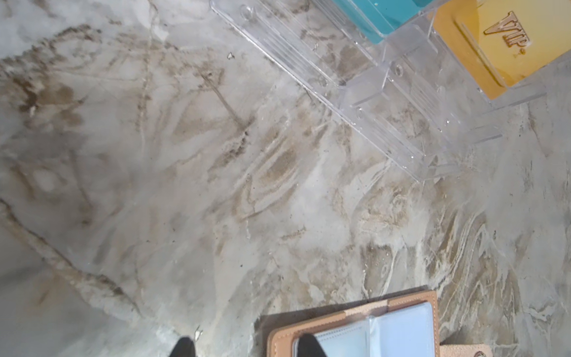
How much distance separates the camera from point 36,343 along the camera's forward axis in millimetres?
110

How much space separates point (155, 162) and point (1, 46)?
0.219 ft

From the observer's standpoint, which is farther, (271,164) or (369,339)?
(369,339)

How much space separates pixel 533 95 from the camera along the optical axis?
0.445 m

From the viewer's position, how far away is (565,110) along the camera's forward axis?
52.7 centimetres

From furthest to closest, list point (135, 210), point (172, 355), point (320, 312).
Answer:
point (320, 312) > point (135, 210) > point (172, 355)

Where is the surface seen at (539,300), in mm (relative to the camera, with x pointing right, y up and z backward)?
(283, -127, -417)

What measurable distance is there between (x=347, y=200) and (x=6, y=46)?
0.613 ft

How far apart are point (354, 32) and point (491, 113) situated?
21.1 centimetres

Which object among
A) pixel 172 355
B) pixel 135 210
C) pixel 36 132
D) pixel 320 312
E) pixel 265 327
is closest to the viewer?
pixel 172 355

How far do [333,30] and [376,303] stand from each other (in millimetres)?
167

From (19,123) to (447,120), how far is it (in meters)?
0.307

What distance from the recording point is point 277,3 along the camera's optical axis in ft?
0.615

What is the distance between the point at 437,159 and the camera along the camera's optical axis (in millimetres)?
291

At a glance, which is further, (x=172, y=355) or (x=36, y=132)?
(x=36, y=132)

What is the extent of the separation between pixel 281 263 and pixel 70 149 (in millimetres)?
115

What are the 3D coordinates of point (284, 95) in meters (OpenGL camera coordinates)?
(-0.002, 0.044, -0.189)

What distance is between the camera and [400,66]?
0.862ft

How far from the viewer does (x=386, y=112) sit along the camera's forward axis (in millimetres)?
249

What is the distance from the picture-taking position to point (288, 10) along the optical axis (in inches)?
7.60

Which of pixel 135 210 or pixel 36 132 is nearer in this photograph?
pixel 36 132

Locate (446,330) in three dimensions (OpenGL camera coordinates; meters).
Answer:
(0.127, -0.114, -0.288)

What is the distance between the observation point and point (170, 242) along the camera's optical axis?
0.467 feet
